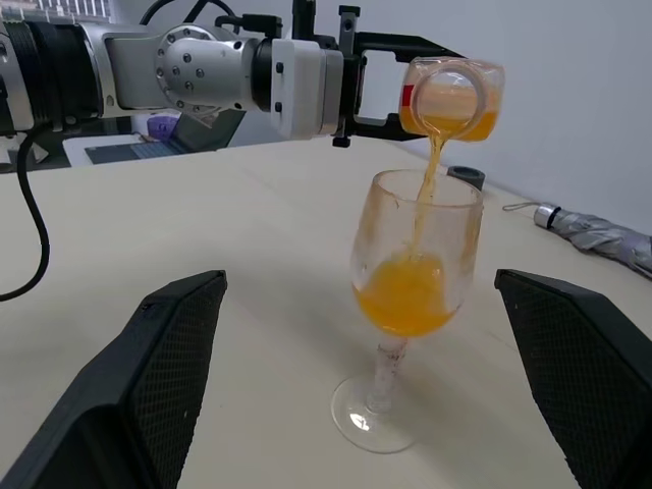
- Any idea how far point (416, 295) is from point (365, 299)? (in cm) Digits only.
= 3.1
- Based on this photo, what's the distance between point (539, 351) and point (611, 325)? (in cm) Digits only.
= 1.8
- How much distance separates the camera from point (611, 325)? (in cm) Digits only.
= 6.9
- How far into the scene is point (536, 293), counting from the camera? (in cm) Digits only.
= 8.7
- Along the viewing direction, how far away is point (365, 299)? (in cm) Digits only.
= 23.5
